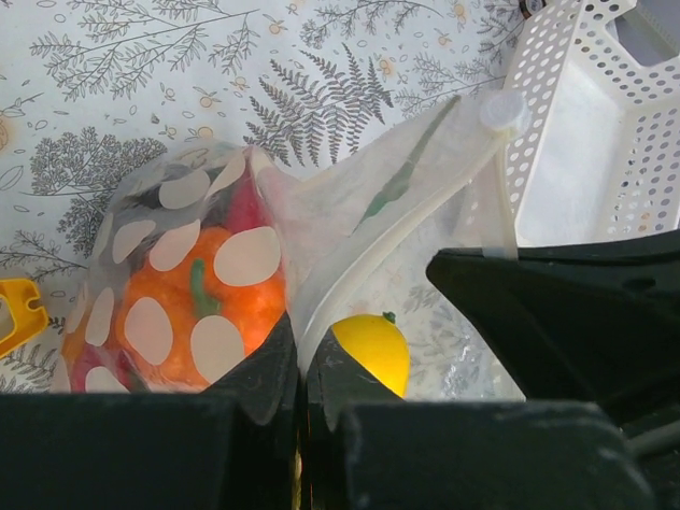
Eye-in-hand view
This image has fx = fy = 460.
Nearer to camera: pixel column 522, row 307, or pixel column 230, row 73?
Pixel column 522, row 307.

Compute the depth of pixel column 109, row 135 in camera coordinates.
Approx. 31.0 centimeters.

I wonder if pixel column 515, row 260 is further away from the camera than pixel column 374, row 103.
No.

